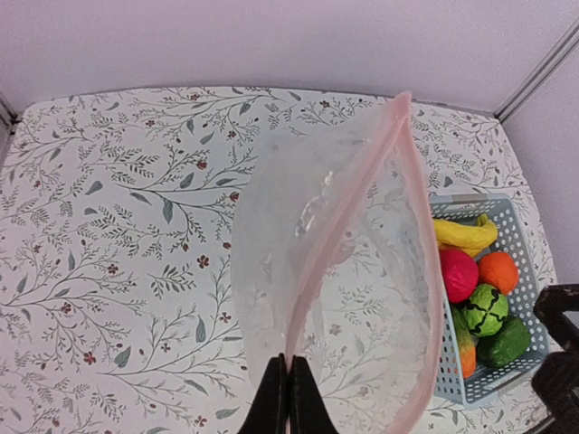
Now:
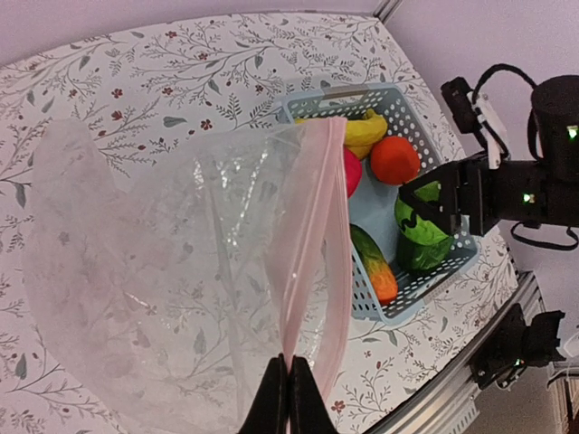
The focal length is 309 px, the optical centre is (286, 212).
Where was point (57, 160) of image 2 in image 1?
[209, 191]
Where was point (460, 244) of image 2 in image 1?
[535, 347]
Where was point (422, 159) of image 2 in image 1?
[518, 265]
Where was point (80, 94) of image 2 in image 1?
[239, 138]
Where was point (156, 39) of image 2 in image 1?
[311, 105]
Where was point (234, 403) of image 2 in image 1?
out of view
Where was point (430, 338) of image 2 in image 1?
[485, 426]
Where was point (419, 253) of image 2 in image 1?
[497, 347]
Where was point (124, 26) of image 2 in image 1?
[282, 84]
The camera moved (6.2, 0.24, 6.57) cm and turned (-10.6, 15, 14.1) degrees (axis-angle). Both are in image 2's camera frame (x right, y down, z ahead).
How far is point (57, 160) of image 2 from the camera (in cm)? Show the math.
Same point in image 1: (209, 191)
Lens distortion: too large to triangulate
Depth ≈ 31.9 cm
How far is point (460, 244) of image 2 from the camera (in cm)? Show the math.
Same point in image 1: (535, 347)
Lens distortion: too large to triangulate
Depth ≈ 41.2 cm
